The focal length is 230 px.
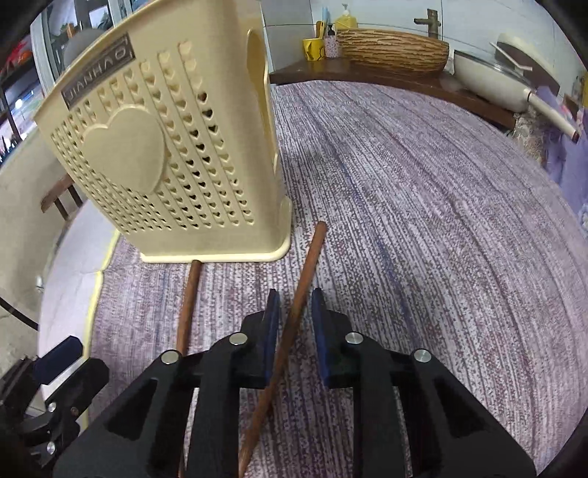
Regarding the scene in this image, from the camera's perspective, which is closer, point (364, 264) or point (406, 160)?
point (364, 264)

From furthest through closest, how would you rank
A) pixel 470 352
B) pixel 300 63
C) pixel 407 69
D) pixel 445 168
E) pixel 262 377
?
pixel 300 63
pixel 407 69
pixel 445 168
pixel 470 352
pixel 262 377

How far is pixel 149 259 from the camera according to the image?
16.0 cm

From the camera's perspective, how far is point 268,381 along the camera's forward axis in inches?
2.58

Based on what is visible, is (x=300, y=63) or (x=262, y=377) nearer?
(x=262, y=377)

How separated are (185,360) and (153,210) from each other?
89 millimetres

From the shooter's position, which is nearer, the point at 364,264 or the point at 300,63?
the point at 364,264

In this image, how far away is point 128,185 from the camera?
0.096m

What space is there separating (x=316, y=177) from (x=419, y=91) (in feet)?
1.658

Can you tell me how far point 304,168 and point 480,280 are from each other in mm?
180

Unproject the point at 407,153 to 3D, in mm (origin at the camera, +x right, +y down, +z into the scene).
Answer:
(123, -92, 211)

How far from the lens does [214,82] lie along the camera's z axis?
0.198 ft

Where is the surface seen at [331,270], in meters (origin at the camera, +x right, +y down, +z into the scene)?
(0.023, 0.021, 0.140)

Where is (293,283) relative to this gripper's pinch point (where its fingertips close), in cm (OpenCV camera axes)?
(-0.2, -0.9, 0.9)

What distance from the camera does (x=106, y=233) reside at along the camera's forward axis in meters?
0.197

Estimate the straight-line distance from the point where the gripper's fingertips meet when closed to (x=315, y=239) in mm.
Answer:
43

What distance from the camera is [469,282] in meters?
0.117

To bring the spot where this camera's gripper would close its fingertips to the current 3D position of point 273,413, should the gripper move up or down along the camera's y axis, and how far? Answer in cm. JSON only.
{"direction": "down", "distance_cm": 5.4}

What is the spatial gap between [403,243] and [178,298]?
0.530ft

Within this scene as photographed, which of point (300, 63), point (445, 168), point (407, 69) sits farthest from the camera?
point (300, 63)

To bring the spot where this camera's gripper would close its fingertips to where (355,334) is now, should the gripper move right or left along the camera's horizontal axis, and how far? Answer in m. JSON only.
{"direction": "right", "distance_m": 0.022}

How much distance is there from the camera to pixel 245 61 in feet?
0.204

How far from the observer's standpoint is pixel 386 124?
0.841 feet

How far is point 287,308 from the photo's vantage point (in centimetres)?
12.8

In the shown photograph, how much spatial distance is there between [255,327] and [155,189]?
85 millimetres

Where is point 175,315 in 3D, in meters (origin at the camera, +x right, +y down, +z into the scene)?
(-0.080, 0.053, 0.132)

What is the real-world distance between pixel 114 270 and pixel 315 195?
198 millimetres
